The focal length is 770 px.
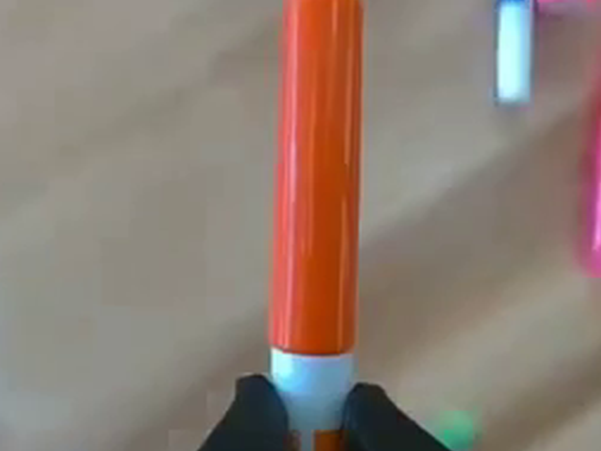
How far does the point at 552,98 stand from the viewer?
0.254m

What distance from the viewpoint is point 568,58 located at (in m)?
0.256

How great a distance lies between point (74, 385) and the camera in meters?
0.226

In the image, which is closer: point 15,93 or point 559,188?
point 15,93

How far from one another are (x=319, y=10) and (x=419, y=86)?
0.157 metres

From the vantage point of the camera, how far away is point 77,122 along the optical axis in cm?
22.9

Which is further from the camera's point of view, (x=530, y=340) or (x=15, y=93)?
(x=530, y=340)

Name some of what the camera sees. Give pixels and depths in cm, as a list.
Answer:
- orange-capped marker (314,143): 9.6 cm

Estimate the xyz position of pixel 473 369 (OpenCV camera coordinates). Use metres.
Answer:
(0.055, 0.046, 0.247)

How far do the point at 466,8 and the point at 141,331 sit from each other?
0.142 meters

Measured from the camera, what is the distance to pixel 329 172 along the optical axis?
0.315 ft

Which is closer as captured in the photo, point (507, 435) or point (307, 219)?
point (307, 219)

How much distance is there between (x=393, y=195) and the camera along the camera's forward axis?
245mm

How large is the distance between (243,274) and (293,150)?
14.2cm

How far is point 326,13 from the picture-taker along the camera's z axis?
0.313 ft

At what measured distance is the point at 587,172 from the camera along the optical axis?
25.5 cm

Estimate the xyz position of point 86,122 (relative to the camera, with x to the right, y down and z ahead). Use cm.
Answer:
(-6.4, -3.1, 22.9)

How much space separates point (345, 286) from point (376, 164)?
0.150m
